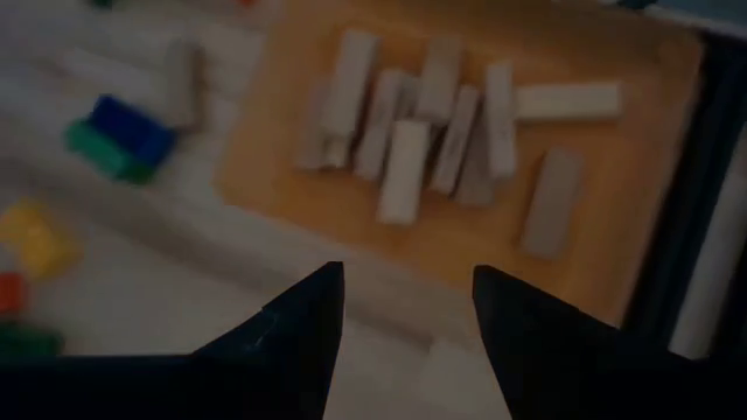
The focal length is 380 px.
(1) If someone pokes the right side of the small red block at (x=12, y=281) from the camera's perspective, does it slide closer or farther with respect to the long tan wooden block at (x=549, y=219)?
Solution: farther
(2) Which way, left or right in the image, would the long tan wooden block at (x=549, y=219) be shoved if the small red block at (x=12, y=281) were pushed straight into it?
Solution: right
